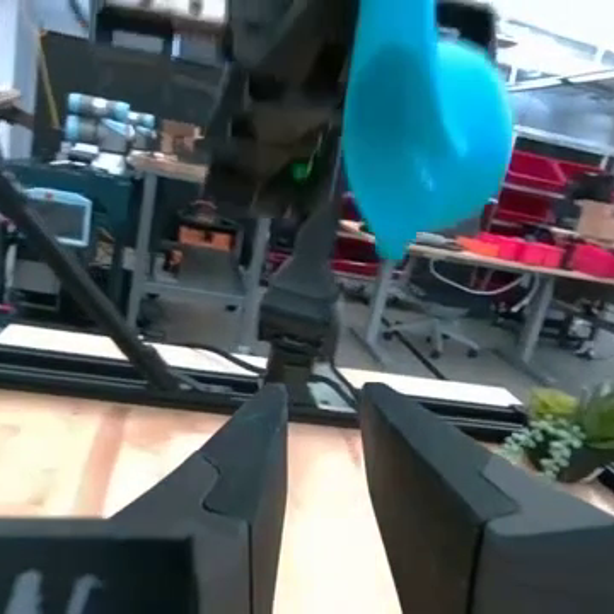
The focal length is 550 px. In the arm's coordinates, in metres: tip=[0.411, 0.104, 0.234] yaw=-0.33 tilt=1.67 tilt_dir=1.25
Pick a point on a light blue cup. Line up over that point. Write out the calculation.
Light blue cup: pixel (427, 128)
Spot straight below the gripper: below the image
Error right in the image ≈ 0.030 m
Error up in the image ≈ 0.078 m
Image right, in the arm's axes = (cos(yaw), sin(yaw)) = (cos(-0.33), sin(-0.33)) = (0.946, -0.324)
Image up, in the arm's axes = (-sin(yaw), cos(yaw)) = (0.324, 0.946)
Move = error right × image right + error up × image up = 0.030 × (0.946, -0.324) + 0.078 × (0.324, 0.946) = (0.054, 0.064) m
Goal = tip + move = (0.411, 0.104) + (0.054, 0.064) = (0.465, 0.168) m
Distance to move = √(0.054² + 0.064²) = 0.084 m
Lined up already (within 0.02 m)? 0.084 ≥ 0.02, so no
